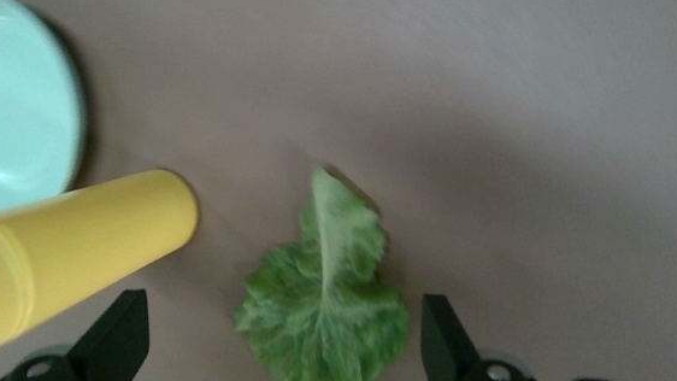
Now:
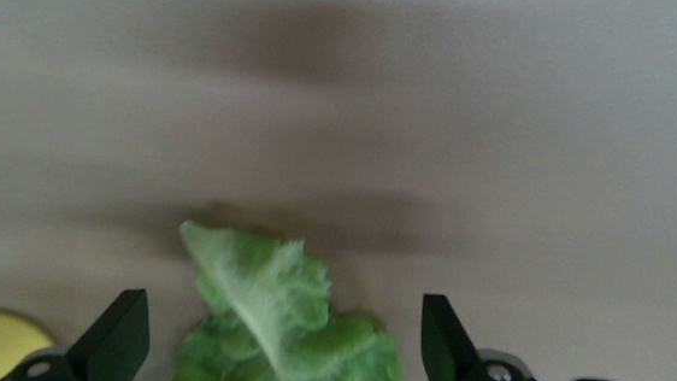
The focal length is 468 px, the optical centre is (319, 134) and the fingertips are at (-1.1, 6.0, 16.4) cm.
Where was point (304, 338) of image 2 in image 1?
[350, 283]
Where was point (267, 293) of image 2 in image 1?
[341, 236]
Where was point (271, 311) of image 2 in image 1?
[338, 250]
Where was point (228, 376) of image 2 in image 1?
[288, 288]
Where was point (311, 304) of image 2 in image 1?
[364, 259]
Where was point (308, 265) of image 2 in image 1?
[374, 232]
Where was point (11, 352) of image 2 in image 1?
[172, 205]
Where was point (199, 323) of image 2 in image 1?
[286, 244]
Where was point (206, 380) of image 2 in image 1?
[273, 283]
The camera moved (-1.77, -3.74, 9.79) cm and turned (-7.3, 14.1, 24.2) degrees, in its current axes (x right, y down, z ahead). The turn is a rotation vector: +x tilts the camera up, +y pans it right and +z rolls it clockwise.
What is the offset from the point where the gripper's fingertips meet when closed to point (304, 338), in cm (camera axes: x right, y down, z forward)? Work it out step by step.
Same point in image 1: (350, 283)
Lens distortion: small
Without the rotation = (350, 283) rotated by (7.3, -14.1, -24.2) degrees = (283, 220)
Shift in y = 220 - 338 = -118 px
Pixels from centre = 220 - 134 = 86 px
Depth = (focal length * move down - pixels from centre * move ahead) / shift = (468 * (-3.74) - 86 * 9.79) / (-118) = (-1750.32 - 841.94) / (-118) = -2592.26 / (-118) = 22.0 cm
Right of the camera = (x - centre x) * depth / focal length = (304 - 319) * 22.0 / 468 = -0.7 cm
Down from the camera = (y - centre y) * depth / focal length = (338 - 134) * 22.0 / 468 = 9.6 cm
Offset = (right, down, depth) - fingertips = (-0.7, 9.6, 22.0) - (-1.1, 6.0, 16.4) = (0.4, 3.6, 5.6) cm
Between the fingers? no
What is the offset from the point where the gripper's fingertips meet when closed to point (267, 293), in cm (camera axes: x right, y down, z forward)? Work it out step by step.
Same point in image 1: (341, 236)
Lens distortion: small
Without the rotation = (341, 236) rotated by (7.3, -14.1, -24.2) degrees = (256, 183)
Shift in y = 183 - 293 = -110 px
Pixels from centre = 183 - 134 = 49 px
Depth = (focal length * move down - pixels from centre * move ahead) / shift = (468 * (-3.74) - 49 * 9.79) / (-110) = (-1750.32 - 479.71) / (-110) = -2230.03 / (-110) = 20.3 cm
Right of the camera = (x - centre x) * depth / focal length = (267 - 319) * 20.3 / 468 = -2.3 cm
Down from the camera = (y - centre y) * depth / focal length = (293 - 134) * 20.3 / 468 = 6.9 cm
Offset = (right, down, depth) - fingertips = (-2.3, 6.9, 20.3) - (-1.1, 6.0, 16.4) = (-1.2, 0.9, 3.9) cm
Between the fingers? no
